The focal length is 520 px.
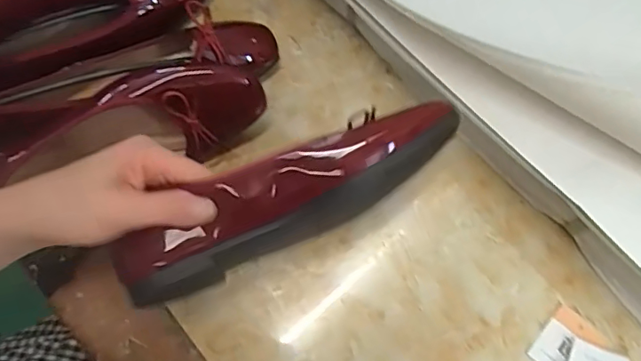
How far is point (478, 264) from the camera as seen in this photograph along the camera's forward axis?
433 mm

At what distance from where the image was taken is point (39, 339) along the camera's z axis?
50.6 centimetres

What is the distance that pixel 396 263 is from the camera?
43.1cm

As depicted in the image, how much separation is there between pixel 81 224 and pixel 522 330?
0.333 m

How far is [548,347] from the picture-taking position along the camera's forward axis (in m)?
0.408

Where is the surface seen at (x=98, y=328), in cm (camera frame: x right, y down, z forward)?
(-18.3, 12.2, 43.0)

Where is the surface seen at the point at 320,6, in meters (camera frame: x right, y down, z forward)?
(0.000, -0.168, 0.503)

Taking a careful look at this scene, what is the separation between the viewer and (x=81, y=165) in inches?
12.14

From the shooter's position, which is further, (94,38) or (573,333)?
(94,38)

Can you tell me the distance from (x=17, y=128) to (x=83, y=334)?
0.179 metres

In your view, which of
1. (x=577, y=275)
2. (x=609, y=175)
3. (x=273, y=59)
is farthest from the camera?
(x=273, y=59)

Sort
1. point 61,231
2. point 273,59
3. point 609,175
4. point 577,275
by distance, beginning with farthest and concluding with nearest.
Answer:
1. point 273,59
2. point 577,275
3. point 609,175
4. point 61,231

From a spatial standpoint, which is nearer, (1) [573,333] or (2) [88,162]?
(2) [88,162]

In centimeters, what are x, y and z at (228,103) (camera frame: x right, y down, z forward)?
(-7.6, -6.4, 43.1)

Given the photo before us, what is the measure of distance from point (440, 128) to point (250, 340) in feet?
0.733

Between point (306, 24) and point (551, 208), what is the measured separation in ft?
0.910

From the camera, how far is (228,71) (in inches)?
16.56

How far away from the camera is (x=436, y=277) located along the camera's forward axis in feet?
1.404

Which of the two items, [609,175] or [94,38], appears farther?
[94,38]

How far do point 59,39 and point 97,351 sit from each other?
0.882ft

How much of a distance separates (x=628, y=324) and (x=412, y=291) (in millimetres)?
166

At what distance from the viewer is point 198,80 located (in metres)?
0.416

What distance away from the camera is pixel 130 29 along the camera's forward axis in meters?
0.464
